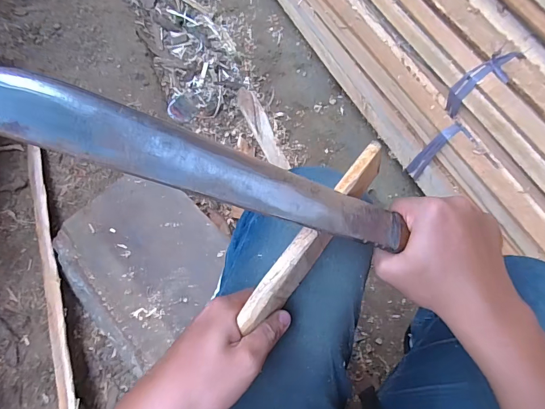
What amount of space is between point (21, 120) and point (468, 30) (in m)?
0.758

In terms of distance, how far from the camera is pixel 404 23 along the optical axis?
2.483 ft

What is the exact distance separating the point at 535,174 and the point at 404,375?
0.409m

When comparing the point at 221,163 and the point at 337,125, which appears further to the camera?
the point at 337,125

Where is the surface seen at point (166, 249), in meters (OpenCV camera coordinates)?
(-0.233, 0.099, 0.802)

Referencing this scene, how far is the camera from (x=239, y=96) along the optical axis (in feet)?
3.748

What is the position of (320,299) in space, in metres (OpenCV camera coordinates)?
(0.043, 0.085, 0.329)

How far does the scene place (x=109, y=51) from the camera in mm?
1137

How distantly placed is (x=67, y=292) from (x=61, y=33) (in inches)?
33.38

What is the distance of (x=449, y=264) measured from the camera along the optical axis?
0.262m

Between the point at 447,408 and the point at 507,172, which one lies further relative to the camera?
the point at 507,172

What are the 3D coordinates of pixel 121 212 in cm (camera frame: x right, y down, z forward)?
(-34.1, 1.7, 82.6)

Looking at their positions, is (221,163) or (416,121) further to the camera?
(416,121)

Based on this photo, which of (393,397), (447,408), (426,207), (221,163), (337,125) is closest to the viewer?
(221,163)

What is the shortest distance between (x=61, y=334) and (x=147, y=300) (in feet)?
0.607

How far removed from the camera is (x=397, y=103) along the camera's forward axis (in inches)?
31.80

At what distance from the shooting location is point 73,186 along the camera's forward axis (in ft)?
3.187

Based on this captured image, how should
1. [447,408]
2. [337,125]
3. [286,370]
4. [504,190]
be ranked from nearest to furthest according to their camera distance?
[286,370]
[447,408]
[504,190]
[337,125]

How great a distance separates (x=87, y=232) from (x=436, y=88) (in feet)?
2.656

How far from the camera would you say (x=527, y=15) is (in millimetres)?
629

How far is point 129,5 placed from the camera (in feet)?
4.156

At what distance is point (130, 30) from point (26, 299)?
837mm

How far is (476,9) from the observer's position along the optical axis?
71.6cm
